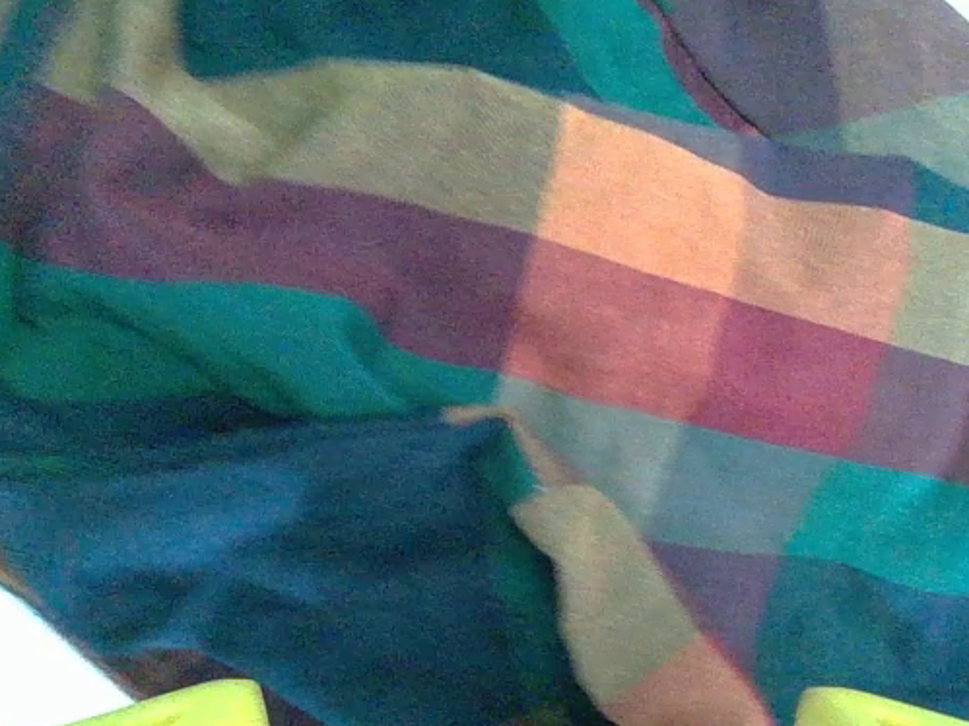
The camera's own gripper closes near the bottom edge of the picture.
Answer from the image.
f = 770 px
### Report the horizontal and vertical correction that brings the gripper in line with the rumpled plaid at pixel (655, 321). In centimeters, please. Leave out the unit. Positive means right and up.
3.2, 1.4

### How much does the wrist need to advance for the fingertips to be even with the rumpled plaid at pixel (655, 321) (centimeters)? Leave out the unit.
12.2

